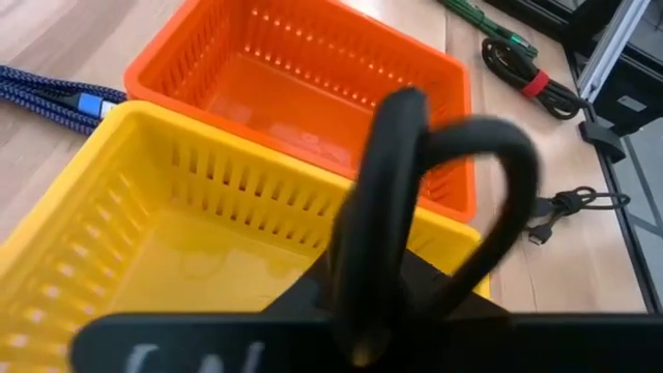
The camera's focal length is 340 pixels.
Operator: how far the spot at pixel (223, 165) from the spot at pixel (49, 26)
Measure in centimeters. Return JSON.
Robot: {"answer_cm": 17.0}
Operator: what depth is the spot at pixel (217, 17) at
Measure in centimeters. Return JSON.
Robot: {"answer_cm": 17.5}
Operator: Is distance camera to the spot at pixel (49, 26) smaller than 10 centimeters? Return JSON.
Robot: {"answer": false}
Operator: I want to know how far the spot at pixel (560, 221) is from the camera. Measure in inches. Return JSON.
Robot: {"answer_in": 11.3}
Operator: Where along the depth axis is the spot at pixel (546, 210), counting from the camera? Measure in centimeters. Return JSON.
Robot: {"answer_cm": 27.2}
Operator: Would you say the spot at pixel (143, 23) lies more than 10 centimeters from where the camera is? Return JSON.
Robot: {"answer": true}
